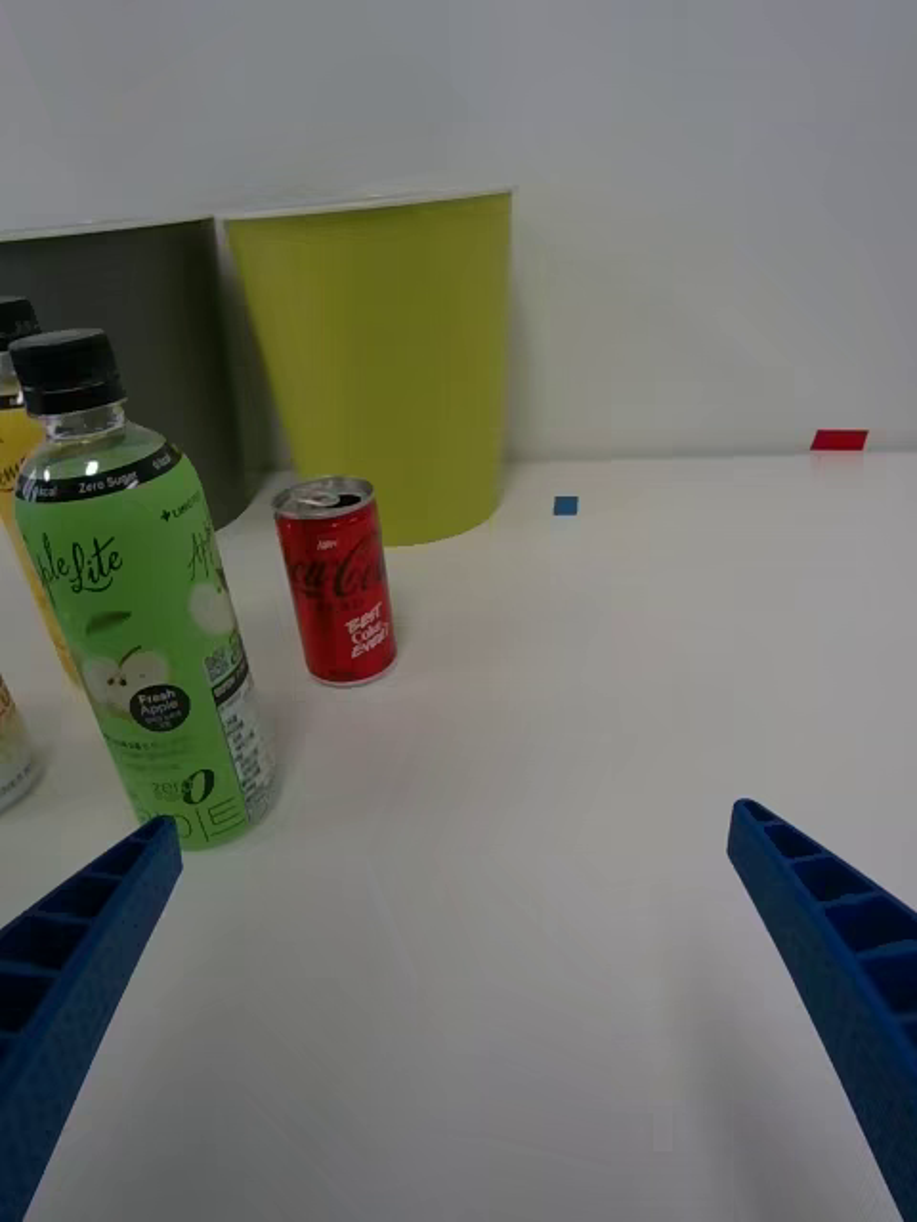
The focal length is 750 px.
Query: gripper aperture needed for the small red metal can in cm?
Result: Approximately 5.0 cm
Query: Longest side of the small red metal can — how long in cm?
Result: Approximately 10.9 cm
